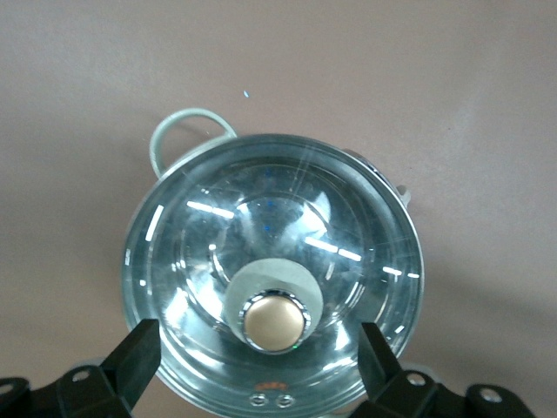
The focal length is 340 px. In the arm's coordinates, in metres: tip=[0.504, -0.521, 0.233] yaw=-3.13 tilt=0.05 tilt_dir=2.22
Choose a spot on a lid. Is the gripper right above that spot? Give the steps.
Lid: at (248, 282)
Where the gripper would land: (262, 304)
Offset right in the picture ≈ -0.009 m
Offset up in the picture ≈ 0.010 m
Picture right, in the arm's axes = (cos(yaw), sin(yaw)) = (cos(-3.13), sin(-3.13)) = (-1.000, -0.012)
Picture up, in the arm's axes = (-sin(yaw), cos(yaw)) = (0.012, -1.000)
Move = offset right × picture right + offset up × picture up = -0.009 × (-1.000, -0.012) + 0.010 × (0.012, -1.000) = (0.009, -0.010) m
New position = tip + move = (0.504, -0.521) + (0.009, -0.010) = (0.513, -0.531) m
Distance to move = √(0.009² + (-0.010)²) = 0.013 m
Lined up (within 0.02 m)? 0.013 < 0.02, so yes
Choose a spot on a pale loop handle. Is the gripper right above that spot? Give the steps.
Pale loop handle: at (194, 112)
Where the gripper would land: (262, 304)
Offset right in the picture ≈ -0.051 m
Offset up in the picture ≈ 0.128 m
Picture right, in the arm's axes = (cos(yaw), sin(yaw)) = (cos(-3.13), sin(-3.13)) = (-1.000, -0.012)
Picture up, in the arm's axes = (-sin(yaw), cos(yaw)) = (0.012, -1.000)
Move = offset right × picture right + offset up × picture up = -0.051 × (-1.000, -0.012) + 0.128 × (0.012, -1.000) = (0.053, -0.127) m
New position = tip + move = (0.504, -0.521) + (0.053, -0.127) = (0.557, -0.648) m
Distance to move = √(0.053² + (-0.127)²) = 0.138 m
Lined up (within 0.02 m)? 0.138 ≥ 0.02, so no
